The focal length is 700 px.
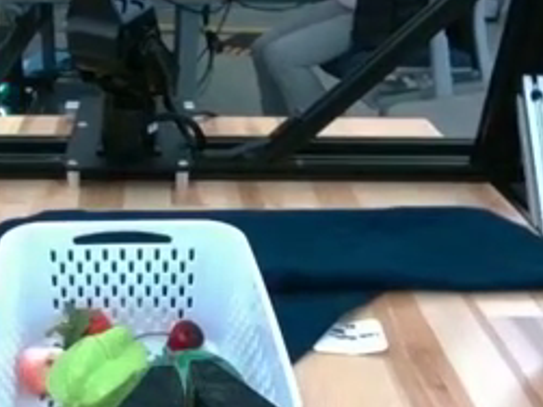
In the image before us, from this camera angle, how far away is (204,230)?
428 millimetres

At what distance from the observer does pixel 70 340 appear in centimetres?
40.5

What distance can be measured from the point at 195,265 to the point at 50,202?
0.258 m

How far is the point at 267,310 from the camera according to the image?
35.0 centimetres

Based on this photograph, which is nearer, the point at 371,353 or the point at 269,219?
the point at 371,353

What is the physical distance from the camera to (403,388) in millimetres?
454

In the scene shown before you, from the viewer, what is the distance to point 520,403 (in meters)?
0.455

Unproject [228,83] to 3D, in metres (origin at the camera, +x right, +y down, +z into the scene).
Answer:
(-0.206, -0.528, 3.208)

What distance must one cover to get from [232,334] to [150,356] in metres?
0.057

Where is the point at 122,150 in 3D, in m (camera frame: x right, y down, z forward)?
(-0.147, -0.052, 0.683)

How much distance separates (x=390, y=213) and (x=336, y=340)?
195 mm

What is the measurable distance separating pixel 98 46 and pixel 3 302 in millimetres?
317

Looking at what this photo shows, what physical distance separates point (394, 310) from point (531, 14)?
0.318 meters

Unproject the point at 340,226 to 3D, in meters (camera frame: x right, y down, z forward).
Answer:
(0.054, 0.020, 0.617)

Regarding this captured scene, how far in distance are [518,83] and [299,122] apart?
0.644 feet

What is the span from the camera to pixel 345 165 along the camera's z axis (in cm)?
72.9

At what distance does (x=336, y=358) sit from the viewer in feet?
1.552

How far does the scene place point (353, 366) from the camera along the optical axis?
1.528ft

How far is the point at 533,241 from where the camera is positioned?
0.630 metres
